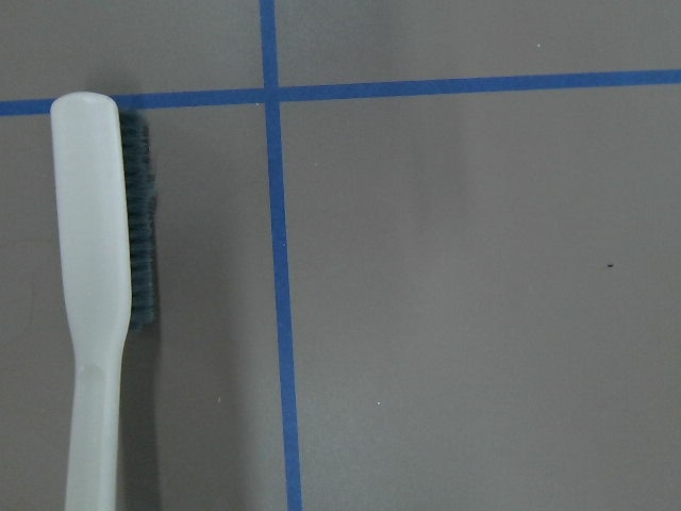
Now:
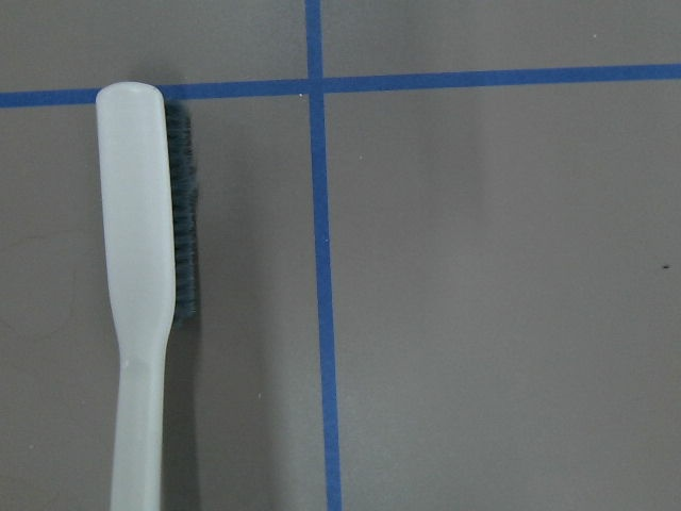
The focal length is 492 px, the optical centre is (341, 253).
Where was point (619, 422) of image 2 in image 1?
[570, 418]
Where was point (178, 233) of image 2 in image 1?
[135, 240]
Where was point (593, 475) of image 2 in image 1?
[546, 470]
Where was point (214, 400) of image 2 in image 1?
[174, 405]
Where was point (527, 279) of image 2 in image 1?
[479, 281]
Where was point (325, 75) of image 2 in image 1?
[280, 84]
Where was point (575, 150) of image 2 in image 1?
[522, 156]
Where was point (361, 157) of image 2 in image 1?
[316, 163]
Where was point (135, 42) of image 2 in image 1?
[92, 52]
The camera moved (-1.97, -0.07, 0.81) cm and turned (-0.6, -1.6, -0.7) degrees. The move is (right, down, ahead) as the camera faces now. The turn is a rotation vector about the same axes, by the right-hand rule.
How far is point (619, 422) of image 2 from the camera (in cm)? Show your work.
Match in image 1: (570, 418)
Lens distortion: small
Corrected for the turn = (570, 418) rotated by (0.6, 1.6, 0.7) degrees = (584, 417)
Parallax in x = 584 - 619 = -35 px
Pixels from centre = 584 - 341 = 243 px
Depth = (focal length * move right - pixels from centre * move ahead) / parallax = (492 * (-1.97) - 243 * 0.81) / (-35) = (-969.24 - 196.83) / (-35) = -1166.07 / (-35) = 33.3 cm
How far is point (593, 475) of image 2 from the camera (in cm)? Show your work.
Match in image 1: (546, 470)
Lens distortion: small
Corrected for the turn = (546, 470) rotated by (0.6, 1.6, 0.7) degrees = (559, 469)
Parallax in x = 559 - 593 = -34 px
Pixels from centre = 559 - 341 = 218 px
Depth = (focal length * move right - pixels from centre * move ahead) / parallax = (492 * (-1.97) - 218 * 0.81) / (-34) = (-969.24 - 176.58) / (-34) = -1145.82 / (-34) = 33.7 cm
